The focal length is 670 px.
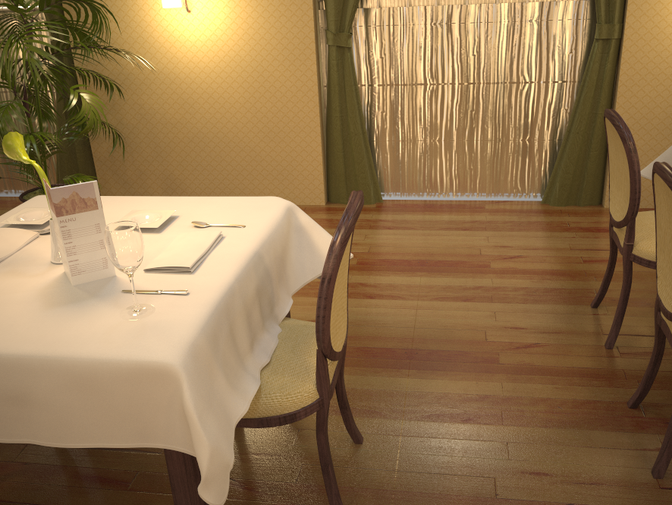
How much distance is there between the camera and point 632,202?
8.29 feet

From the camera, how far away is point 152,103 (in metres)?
4.56

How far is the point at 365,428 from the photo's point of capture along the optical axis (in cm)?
239

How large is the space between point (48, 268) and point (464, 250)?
2.41 m

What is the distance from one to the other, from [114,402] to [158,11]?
11.2ft

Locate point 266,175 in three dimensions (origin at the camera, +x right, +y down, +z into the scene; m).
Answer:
(-0.48, -0.53, 4.63)

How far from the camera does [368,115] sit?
14.9 ft

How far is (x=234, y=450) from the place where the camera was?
2.32m

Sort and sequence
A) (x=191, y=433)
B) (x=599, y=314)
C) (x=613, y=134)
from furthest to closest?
(x=599, y=314) → (x=613, y=134) → (x=191, y=433)

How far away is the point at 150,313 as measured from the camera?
1658mm

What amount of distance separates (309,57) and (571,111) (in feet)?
5.62

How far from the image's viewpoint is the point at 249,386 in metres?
1.76

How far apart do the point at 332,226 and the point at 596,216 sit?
1659mm

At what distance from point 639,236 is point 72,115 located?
133 inches

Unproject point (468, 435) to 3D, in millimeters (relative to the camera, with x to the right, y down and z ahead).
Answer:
(460, 635, 2324)

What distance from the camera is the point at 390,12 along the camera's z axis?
4260mm

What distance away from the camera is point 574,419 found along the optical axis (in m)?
2.37

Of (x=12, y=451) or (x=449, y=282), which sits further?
(x=449, y=282)

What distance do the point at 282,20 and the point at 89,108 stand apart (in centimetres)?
128

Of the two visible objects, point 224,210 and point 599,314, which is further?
point 599,314

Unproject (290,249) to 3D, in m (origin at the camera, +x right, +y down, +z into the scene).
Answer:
(-0.16, -0.01, 2.33)

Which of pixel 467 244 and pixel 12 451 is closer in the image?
pixel 12 451

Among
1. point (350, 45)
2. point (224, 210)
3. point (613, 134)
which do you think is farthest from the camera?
point (350, 45)
